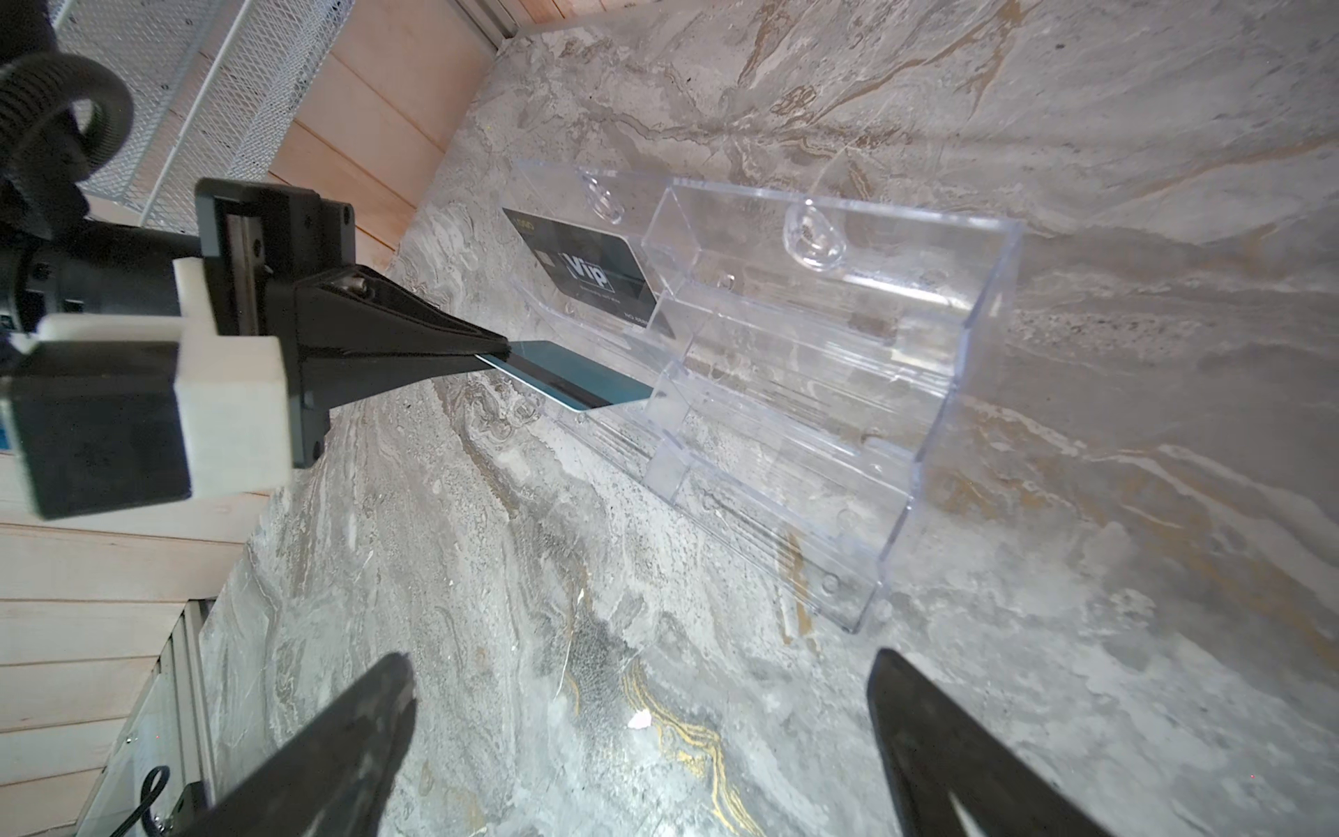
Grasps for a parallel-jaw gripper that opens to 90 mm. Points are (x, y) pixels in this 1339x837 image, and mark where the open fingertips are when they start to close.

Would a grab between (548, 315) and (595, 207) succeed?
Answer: Yes

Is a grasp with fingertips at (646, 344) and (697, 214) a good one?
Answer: No

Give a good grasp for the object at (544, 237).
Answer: [[557, 313], [602, 213]]

